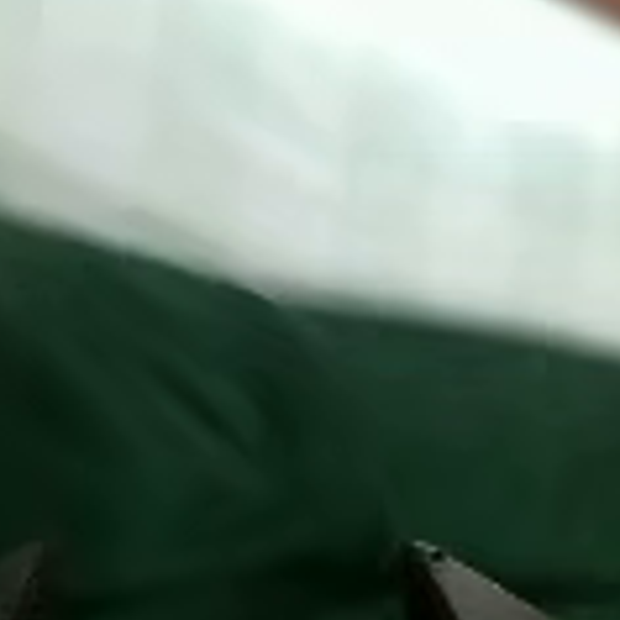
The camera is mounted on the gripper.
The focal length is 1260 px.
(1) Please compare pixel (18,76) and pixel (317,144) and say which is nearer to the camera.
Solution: pixel (18,76)
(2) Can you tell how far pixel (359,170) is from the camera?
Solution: 43.6 centimetres
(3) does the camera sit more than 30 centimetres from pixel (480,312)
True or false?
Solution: true
